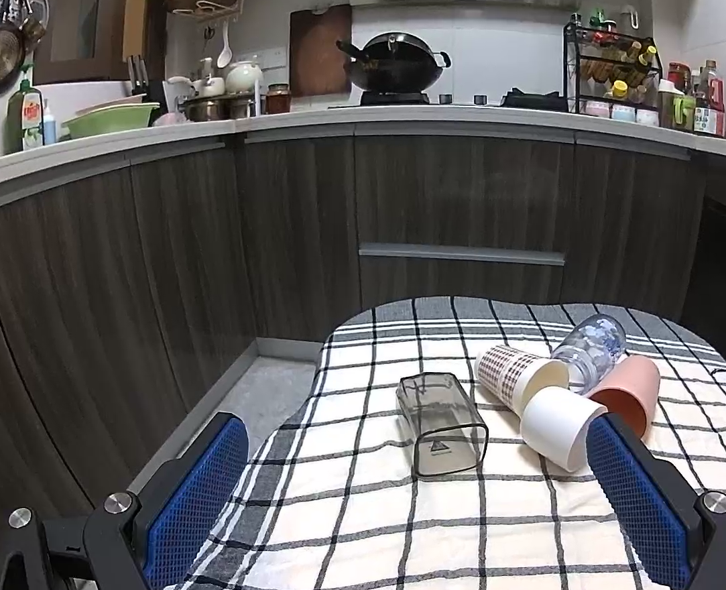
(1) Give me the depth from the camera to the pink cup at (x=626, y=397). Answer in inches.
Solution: 12.8 inches
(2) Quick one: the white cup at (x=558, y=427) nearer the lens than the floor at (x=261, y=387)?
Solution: Yes
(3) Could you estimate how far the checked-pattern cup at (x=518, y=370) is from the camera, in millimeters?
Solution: 388 millimeters
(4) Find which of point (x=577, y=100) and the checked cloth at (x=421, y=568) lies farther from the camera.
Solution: Point (x=577, y=100)
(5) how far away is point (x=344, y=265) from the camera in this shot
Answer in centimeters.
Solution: 122.5 centimeters
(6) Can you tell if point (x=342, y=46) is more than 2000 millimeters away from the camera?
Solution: No
